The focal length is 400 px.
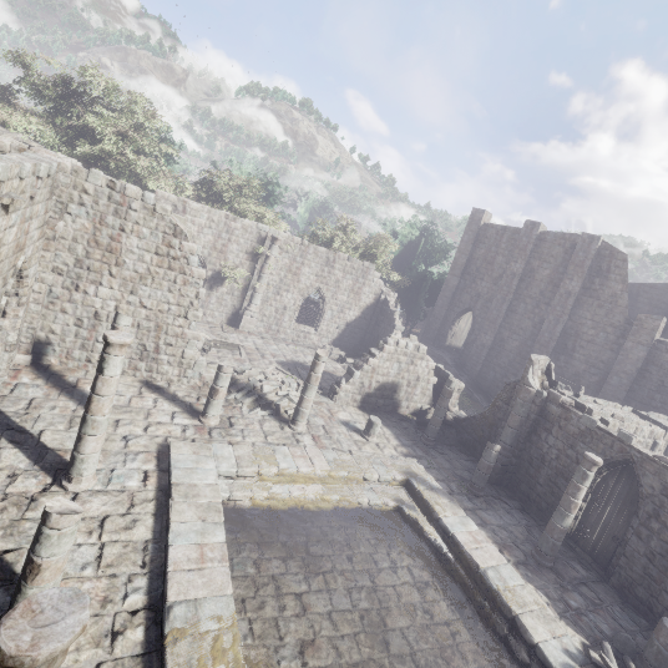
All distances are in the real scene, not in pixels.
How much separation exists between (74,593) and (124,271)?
1301cm

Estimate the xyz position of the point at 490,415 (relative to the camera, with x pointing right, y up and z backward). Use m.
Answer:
(7.69, -3.95, -19.32)

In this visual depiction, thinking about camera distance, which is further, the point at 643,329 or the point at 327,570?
the point at 643,329

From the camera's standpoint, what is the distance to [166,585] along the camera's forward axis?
8.31m

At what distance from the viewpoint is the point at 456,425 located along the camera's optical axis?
21238mm

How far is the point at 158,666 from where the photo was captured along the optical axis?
23.7ft

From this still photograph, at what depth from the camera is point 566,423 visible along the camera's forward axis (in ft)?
52.4

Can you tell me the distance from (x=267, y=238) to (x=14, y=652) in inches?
932

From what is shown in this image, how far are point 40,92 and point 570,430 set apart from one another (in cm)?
3118

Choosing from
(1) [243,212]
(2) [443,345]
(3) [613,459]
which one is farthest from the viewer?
(2) [443,345]

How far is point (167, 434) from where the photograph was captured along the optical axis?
1344 centimetres

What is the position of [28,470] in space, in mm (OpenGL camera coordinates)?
(-7363, -3261, -10398)

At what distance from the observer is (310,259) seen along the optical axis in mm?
27256

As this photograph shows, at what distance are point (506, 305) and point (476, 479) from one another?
17.4 metres

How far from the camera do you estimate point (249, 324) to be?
26514 mm

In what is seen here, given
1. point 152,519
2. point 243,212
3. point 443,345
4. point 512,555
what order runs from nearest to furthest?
point 152,519 → point 512,555 → point 243,212 → point 443,345

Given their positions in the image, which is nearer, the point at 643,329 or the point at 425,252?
the point at 643,329

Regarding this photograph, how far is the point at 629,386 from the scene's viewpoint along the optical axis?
23531 mm

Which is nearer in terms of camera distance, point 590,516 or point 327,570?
point 327,570

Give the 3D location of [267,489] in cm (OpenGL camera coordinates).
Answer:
(-202, -478, -1290)

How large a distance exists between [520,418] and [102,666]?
52.0 feet

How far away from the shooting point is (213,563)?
903cm

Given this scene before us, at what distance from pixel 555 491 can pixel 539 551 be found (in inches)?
134
